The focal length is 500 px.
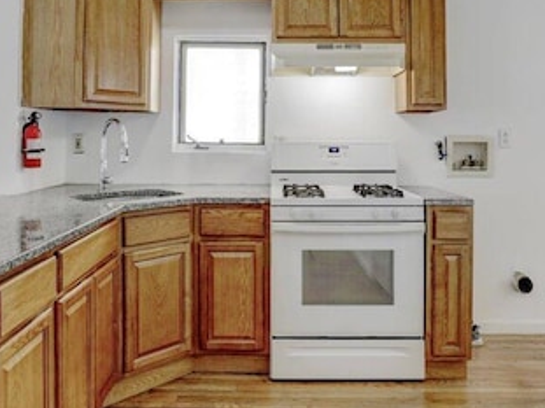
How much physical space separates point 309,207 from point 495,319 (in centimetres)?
151

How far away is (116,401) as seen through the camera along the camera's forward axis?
2.34m

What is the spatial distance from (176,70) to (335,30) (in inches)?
39.3

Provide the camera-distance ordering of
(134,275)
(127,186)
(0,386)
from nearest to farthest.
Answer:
1. (0,386)
2. (134,275)
3. (127,186)

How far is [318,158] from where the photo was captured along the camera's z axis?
9.69 feet

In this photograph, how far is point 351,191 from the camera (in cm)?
275

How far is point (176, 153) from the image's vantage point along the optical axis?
304 cm

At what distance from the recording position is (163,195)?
9.04ft

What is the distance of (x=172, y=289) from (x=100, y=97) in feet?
3.41

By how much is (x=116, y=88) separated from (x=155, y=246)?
87cm

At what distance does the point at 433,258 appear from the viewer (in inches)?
101

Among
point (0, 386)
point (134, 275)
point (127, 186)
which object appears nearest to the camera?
point (0, 386)

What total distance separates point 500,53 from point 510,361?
5.79 feet

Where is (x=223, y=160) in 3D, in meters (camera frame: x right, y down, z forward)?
(-0.31, -0.28, 3.07)

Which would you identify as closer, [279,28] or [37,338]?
[37,338]

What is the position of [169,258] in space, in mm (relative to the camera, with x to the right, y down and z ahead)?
(-502, 249, 2431)

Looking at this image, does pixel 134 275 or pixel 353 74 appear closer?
pixel 134 275

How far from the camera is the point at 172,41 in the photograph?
2946 mm

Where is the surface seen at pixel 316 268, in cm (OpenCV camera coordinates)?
(21, 31, 254)

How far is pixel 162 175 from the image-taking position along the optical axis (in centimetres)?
304

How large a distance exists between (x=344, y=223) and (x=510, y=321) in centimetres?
143

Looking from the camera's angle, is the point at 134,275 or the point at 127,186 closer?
the point at 134,275

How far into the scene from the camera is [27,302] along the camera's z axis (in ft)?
4.60
